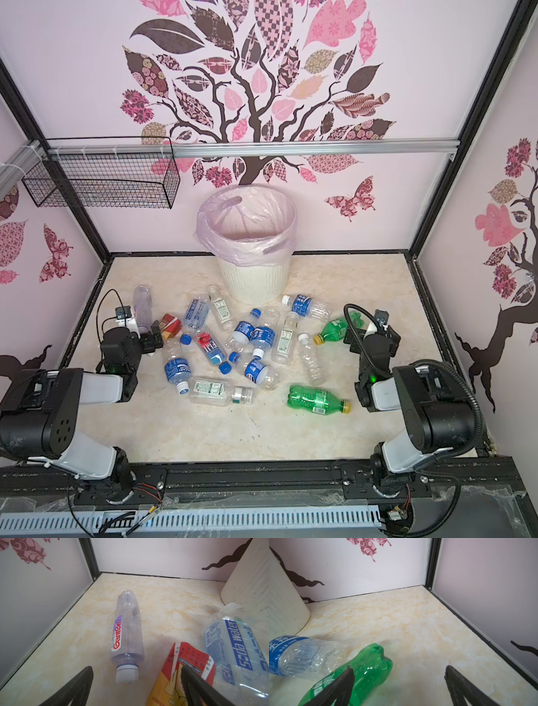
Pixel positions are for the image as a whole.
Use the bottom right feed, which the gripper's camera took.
> How far is the green bottle at x=369, y=665 from me, looking through this camera?
approx. 5.6 inches
> Is the green bottle at x=369, y=665 left or right of the gripper, and by how much?
left 1.7 inches
